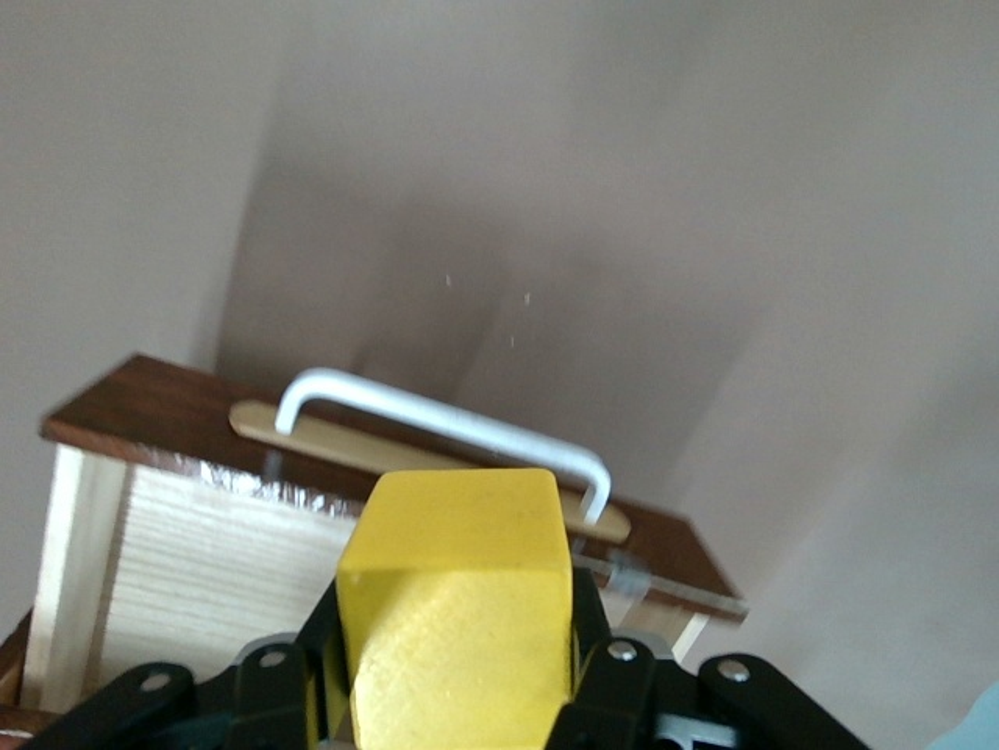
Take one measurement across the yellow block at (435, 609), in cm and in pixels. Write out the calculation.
Physical span ≈ 4.8 cm
Opposite edges: (341, 609), (570, 609)
Apparent span = 570 - 341 = 229 px
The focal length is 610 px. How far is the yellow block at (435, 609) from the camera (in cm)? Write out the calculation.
Distance = focal length * physical span / apparent span = 610 * 4.8 / 229 = 12.8 cm
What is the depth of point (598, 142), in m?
0.38
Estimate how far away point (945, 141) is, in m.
0.39
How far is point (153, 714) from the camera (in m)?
0.10
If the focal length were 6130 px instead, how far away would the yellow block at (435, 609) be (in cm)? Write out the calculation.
Distance = focal length * physical span / apparent span = 6130 * 4.8 / 229 = 128.5 cm
